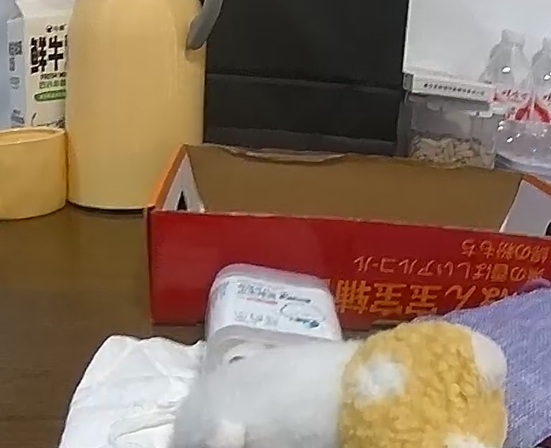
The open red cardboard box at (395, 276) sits 37 cm from the camera.
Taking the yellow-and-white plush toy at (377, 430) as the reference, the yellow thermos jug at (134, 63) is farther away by 39 cm.
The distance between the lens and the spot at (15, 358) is 33 cm.
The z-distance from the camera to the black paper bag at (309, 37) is 71 cm.
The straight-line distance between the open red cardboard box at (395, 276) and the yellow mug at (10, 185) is 38 cm.
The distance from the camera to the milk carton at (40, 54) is 64 cm.
